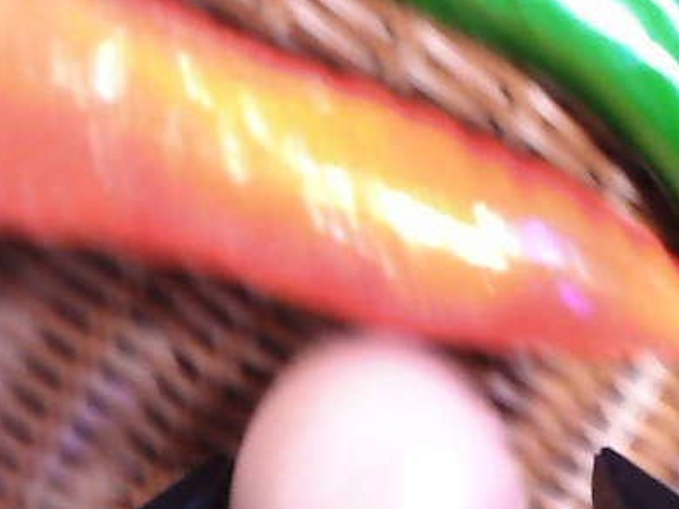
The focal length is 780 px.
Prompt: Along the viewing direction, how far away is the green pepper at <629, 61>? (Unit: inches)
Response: Depth: 4.1in.

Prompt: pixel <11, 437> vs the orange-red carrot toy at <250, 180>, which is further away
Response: Pixel <11, 437> is more distant.

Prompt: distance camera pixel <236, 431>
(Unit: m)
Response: It's 0.141m away.

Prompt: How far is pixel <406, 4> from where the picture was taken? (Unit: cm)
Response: Roughly 11.4cm.

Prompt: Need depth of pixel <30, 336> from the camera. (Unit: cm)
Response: Depth: 13.6cm.

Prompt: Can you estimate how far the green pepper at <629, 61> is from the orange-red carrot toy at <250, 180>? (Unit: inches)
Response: Roughly 2.1in.

